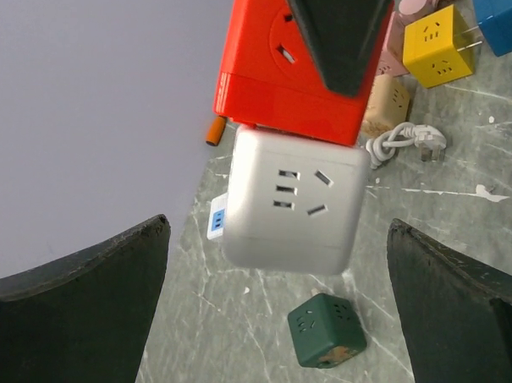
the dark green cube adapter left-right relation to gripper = Right
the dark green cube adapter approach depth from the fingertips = 40 millimeters
